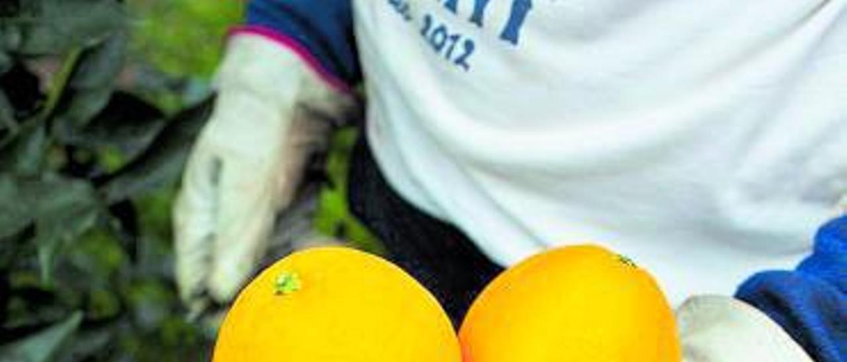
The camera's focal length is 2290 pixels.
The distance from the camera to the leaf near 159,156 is 1.67 m.
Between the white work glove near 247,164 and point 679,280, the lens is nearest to point 679,280.
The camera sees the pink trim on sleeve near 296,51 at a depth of 1.85 m.
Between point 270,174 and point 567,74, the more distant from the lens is point 270,174.
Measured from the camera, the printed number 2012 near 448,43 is 1.62 m away.
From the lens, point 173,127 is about 1.67 m away.
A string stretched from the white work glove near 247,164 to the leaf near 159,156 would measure 0.22 m.
